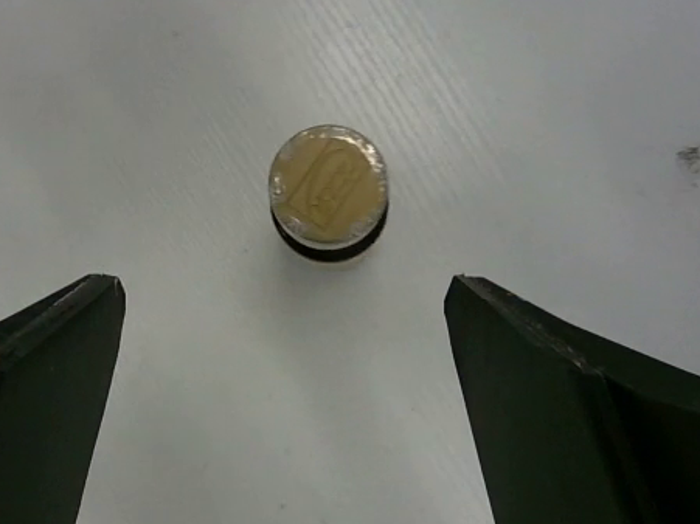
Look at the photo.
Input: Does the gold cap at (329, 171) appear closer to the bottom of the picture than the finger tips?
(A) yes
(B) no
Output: (B) no
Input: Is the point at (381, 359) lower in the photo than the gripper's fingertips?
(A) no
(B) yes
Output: (B) yes
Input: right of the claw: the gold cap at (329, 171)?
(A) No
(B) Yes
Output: (B) Yes
